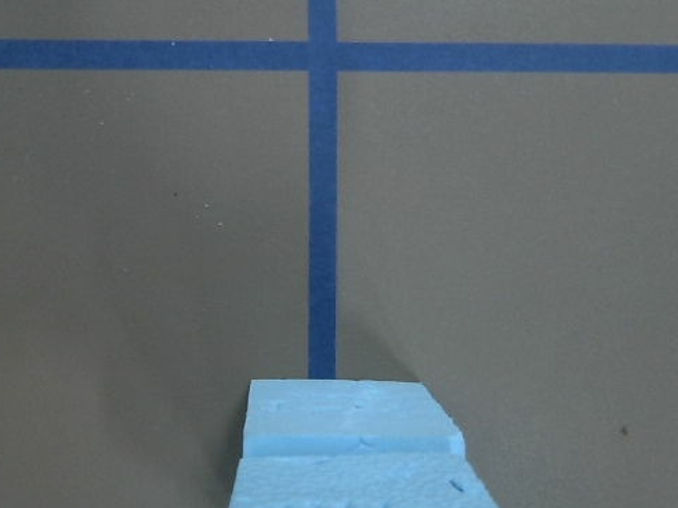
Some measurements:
(1) Determine whether the spot at pixel <289, 79> is located at a distance greater than 50 cm from the camera.
Solution: no
(2) Depth of the spot at pixel <355, 0> from the viewer? Measure in centimetres.
Solution: 22.4
(3) Work out how far the spot at pixel <319, 389> is from the spot at pixel <355, 0>. Measure in centimetres.
Solution: 13.5
(4) Report the depth value at the spot at pixel <205, 331>. Measure in centimetres.
Solution: 22.6
